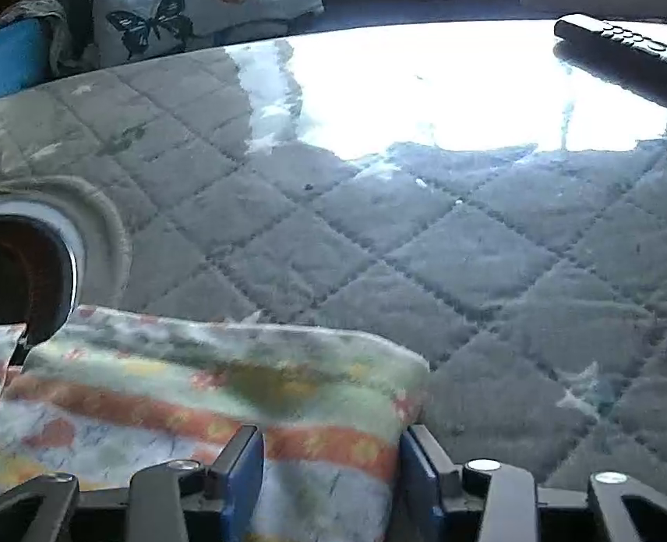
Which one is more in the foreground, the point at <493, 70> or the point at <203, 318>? the point at <203, 318>
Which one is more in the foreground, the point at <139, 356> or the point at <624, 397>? the point at <624, 397>
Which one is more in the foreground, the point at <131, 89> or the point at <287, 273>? the point at <287, 273>
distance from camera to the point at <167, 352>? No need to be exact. around 0.21 m
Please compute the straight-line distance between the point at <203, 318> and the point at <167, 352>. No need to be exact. around 0.02 m
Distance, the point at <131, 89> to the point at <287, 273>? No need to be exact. around 0.29 m
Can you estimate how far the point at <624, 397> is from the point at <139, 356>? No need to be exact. around 0.18 m
